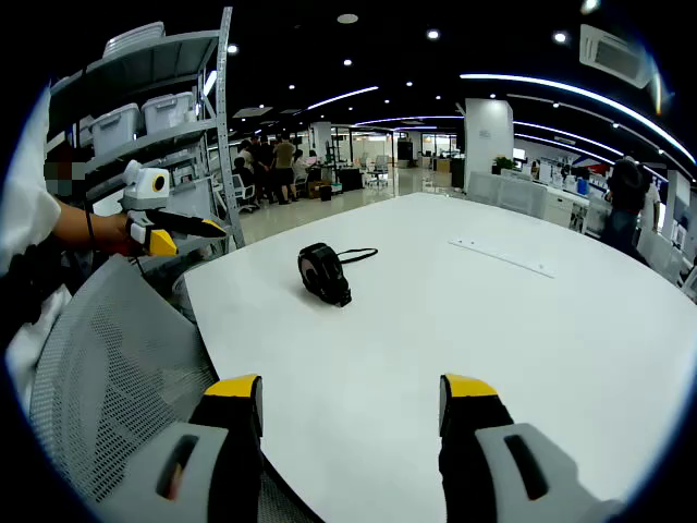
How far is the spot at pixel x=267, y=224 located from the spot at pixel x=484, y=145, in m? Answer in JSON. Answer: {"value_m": 4.7}
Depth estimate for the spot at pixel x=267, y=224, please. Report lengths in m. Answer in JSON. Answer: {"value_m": 3.2}
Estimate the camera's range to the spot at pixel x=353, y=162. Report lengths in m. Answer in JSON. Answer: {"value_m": 5.4}
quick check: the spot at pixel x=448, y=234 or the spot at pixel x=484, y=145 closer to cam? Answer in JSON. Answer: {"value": "spot at pixel x=448, y=234"}
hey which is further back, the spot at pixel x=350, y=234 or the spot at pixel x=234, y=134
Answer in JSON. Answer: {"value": "spot at pixel x=234, y=134"}
